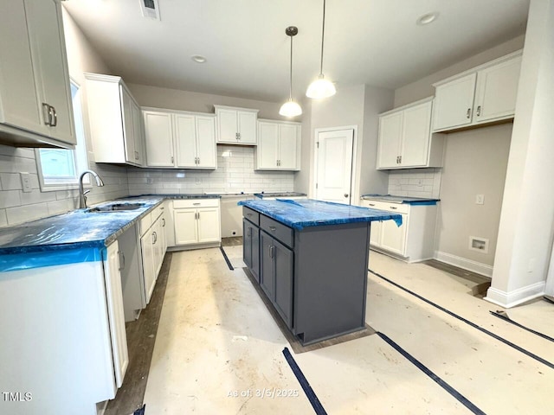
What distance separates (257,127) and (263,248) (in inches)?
112

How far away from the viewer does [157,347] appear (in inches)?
63.0

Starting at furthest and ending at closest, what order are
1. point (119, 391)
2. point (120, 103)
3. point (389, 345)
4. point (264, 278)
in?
point (120, 103)
point (264, 278)
point (389, 345)
point (119, 391)

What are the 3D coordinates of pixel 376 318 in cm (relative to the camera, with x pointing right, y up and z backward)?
(88, -98, -196)

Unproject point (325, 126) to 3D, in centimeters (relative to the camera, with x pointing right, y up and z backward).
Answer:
(89, 149, -410)

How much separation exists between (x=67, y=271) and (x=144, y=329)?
1065mm

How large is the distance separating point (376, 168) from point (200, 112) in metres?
3.24

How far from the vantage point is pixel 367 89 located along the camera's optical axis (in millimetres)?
3711

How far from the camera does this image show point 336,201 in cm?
409

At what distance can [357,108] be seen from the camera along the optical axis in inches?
148

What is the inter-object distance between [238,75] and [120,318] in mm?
3447

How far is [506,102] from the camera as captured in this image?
91.4 inches

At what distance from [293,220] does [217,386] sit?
1.09m

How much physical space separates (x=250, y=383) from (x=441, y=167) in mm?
3601

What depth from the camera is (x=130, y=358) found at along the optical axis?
1.51 m

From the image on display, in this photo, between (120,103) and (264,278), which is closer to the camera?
(264,278)

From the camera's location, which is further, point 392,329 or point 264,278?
point 264,278

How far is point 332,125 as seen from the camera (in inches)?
159

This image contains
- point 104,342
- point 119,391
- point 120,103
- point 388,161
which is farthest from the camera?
point 388,161

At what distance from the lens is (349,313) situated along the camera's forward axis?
1753 mm

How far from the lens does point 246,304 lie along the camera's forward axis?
7.09 ft

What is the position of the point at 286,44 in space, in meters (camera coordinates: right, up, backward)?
(0.11, 1.95, -2.65)

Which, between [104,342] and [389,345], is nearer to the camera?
[104,342]
